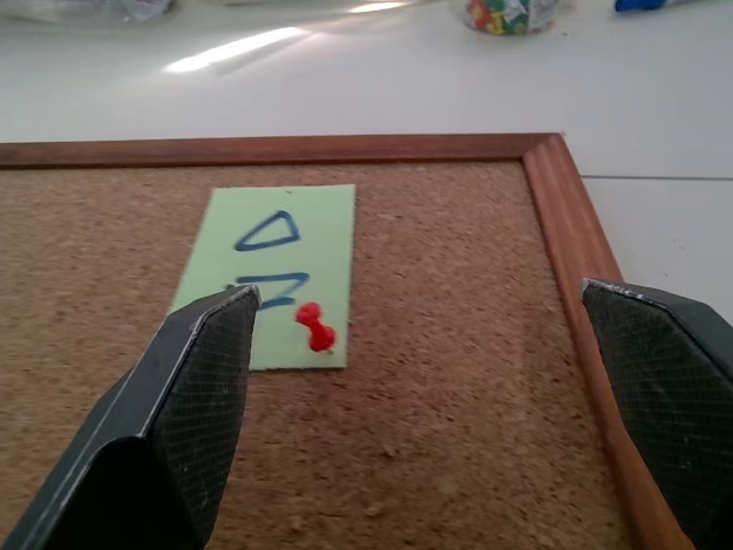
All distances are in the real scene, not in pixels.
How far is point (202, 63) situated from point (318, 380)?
9.83 inches

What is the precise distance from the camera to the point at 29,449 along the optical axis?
11.3 centimetres

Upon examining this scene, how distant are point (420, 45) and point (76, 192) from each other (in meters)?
0.223

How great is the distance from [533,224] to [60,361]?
0.159 meters

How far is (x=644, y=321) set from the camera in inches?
3.09

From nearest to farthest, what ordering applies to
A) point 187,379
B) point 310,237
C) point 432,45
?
point 187,379, point 310,237, point 432,45

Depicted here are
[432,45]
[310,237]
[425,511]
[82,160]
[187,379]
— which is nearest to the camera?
[187,379]

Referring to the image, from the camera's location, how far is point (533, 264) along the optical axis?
0.153 meters

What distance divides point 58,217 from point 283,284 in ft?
0.334

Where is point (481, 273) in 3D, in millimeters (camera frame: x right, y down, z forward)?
(37, 0, 150)

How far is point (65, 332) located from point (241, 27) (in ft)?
0.910

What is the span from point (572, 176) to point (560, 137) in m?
0.027

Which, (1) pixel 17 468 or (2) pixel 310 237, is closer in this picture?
(1) pixel 17 468

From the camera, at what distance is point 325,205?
17.6 centimetres

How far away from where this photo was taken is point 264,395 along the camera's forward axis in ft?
0.400

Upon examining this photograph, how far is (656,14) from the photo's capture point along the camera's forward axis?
320mm

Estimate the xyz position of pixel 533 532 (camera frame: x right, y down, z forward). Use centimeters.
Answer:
(3.5, 5.5, 9.7)

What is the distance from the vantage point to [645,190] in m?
0.186

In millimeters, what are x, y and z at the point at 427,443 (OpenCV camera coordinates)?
(15, 41, 112)

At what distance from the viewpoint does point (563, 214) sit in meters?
0.165

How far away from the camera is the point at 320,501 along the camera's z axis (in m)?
0.103

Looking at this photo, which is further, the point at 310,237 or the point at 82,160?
the point at 82,160
